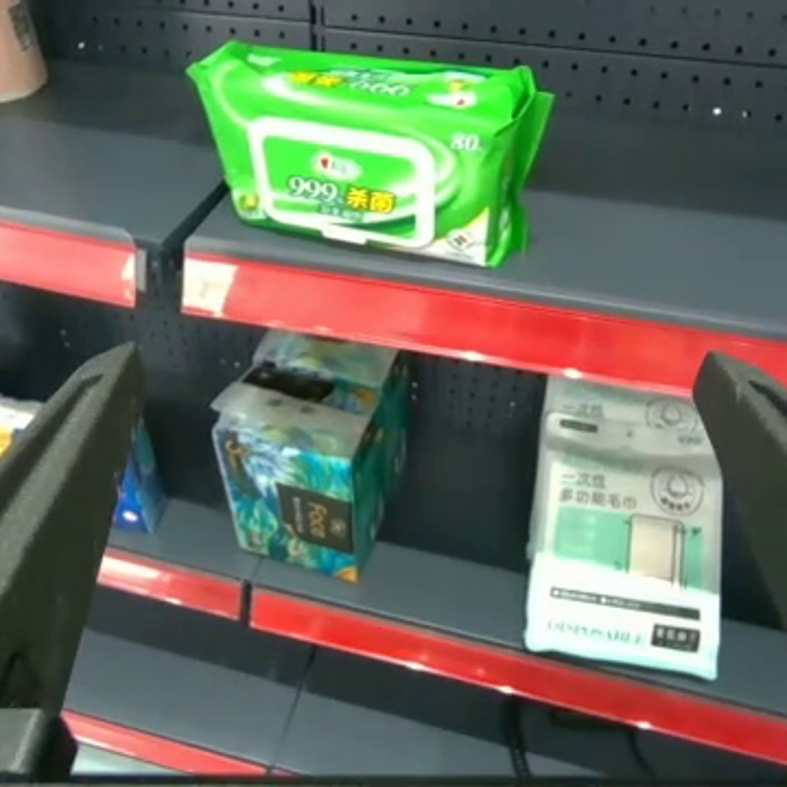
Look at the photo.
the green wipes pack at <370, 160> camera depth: 39.3 cm
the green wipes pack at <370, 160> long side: 18.6 cm
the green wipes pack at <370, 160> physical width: 10.8 cm
